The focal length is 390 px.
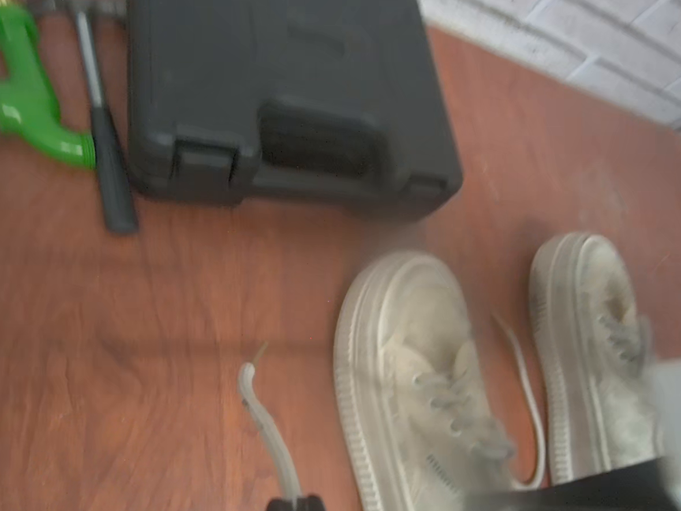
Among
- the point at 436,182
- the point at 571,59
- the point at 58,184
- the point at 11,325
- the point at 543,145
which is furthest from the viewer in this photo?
the point at 571,59

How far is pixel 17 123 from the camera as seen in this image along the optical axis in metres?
0.209

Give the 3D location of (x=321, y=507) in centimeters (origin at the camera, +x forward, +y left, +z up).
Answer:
(8.4, 0.5, -5.4)

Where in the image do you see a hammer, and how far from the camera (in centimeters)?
(105,130), 24.0 centimeters

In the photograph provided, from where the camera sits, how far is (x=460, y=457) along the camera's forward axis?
0.731ft

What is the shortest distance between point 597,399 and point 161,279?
338mm

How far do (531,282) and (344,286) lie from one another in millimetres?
202

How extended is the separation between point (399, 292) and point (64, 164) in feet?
0.761

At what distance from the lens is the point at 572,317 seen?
356 millimetres

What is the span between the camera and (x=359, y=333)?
0.850 feet

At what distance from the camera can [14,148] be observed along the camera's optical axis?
0.227 meters

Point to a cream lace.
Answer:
[267, 430]

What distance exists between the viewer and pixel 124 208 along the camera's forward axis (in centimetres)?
23.0

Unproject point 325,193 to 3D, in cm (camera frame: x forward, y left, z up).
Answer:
(27.5, 1.2, 3.9)

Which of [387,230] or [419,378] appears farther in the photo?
[387,230]

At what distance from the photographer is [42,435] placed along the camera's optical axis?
18.1 cm

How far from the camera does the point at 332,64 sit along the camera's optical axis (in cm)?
28.6

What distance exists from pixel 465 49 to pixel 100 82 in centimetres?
42.6

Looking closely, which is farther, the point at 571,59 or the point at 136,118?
the point at 571,59
